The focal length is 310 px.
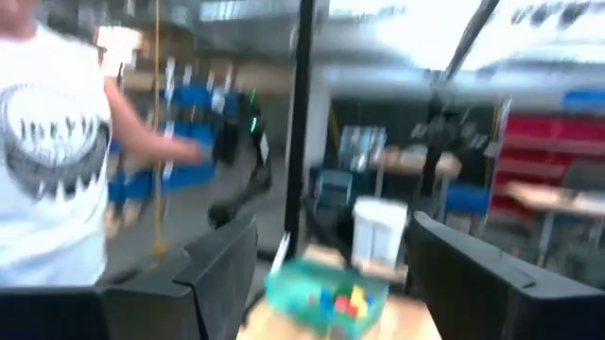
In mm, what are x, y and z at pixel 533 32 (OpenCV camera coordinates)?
(2455, -1472, 3213)

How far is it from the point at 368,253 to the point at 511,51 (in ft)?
9.516

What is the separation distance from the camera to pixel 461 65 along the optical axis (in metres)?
3.810

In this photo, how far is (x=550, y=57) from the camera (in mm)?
3252

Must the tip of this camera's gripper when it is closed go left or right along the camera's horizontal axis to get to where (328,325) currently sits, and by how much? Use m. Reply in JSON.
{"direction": "right", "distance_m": 0.044}

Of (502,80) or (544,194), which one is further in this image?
(502,80)

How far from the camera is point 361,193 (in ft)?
8.904

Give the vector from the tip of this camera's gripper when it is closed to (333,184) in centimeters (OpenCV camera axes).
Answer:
(26.9, 10.0, 264.0)

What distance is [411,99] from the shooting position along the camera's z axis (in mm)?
3959

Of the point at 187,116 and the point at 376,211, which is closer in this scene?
the point at 376,211

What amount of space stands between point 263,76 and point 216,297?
14.068 feet

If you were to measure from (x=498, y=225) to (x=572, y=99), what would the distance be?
4.991 ft

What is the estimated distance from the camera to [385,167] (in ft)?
8.875

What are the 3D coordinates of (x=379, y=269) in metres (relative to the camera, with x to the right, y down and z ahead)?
(0.239, 0.303, 0.942)

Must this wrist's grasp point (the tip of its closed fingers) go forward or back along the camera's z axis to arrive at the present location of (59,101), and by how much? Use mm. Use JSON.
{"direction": "forward", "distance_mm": 498}

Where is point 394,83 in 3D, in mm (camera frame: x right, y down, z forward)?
(1225, -1161, 4038)

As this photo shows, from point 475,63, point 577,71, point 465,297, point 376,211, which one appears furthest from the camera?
point 475,63

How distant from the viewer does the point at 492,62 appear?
3607mm

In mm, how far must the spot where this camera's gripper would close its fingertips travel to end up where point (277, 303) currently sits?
678

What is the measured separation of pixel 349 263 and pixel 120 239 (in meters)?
2.617

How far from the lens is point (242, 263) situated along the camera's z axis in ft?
0.284

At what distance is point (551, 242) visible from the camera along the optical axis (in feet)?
8.826

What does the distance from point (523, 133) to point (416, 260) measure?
13.402 ft

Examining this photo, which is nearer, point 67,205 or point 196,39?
point 67,205

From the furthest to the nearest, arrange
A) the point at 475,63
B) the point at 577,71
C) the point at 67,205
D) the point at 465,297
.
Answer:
the point at 475,63 > the point at 577,71 > the point at 67,205 > the point at 465,297

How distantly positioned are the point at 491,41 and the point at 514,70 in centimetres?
43.3

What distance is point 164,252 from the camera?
8.455ft
